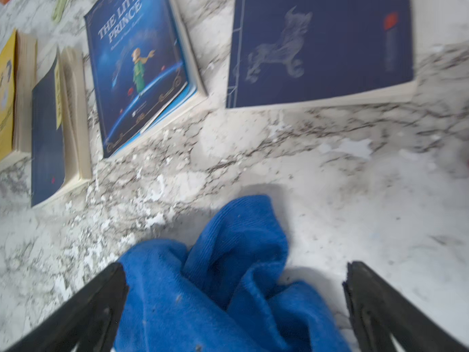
1. If the gripper closed right now aiming at the navy yellow-labelled book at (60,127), on which side of the gripper, from the camera's view, would the navy yellow-labelled book be left behind, left or right?
left
2. Which way should the gripper move sideways to bump into the navy yellow-labelled book, right or left, from the camera's view?
left
